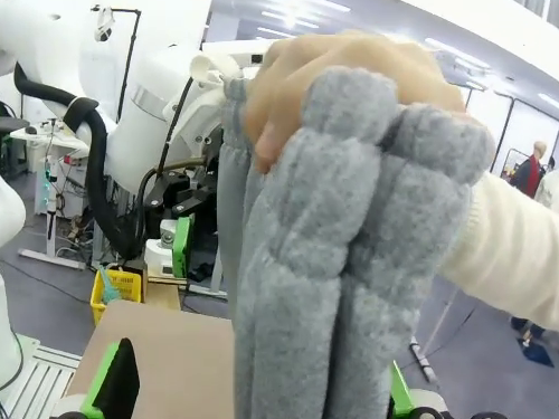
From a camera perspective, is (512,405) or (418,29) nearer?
(512,405)

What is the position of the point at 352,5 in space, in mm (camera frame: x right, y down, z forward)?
(898, -2450, 4403)

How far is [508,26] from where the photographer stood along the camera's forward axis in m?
3.492

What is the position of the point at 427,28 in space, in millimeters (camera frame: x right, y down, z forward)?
(1766, -2155, 4283)

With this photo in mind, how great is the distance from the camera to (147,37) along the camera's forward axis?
11.510ft

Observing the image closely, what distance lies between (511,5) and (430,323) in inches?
130.12

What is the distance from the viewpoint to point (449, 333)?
2.703 m

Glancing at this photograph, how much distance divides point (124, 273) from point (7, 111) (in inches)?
100.59

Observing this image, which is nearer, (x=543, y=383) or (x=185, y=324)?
(x=185, y=324)

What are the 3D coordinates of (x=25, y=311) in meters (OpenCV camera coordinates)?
(-1.352, 0.527, 1.820)

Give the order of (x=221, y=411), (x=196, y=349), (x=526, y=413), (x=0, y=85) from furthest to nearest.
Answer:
(x=0, y=85) → (x=526, y=413) → (x=196, y=349) → (x=221, y=411)

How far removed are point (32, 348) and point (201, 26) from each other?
346.8 centimetres

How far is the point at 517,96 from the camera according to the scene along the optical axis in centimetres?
519.2

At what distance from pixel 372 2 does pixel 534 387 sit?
12.989ft

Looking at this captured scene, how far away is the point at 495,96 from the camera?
515.9cm

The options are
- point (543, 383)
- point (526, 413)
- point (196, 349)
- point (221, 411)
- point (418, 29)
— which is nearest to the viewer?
point (221, 411)

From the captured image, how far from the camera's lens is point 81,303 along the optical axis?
2.044 m

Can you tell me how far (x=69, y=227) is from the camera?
2.631m

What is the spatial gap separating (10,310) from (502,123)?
586.3 centimetres

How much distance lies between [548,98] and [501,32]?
1814 millimetres

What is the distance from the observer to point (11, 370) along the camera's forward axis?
676 mm

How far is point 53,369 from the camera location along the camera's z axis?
2.465ft

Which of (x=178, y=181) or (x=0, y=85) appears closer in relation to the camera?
(x=178, y=181)
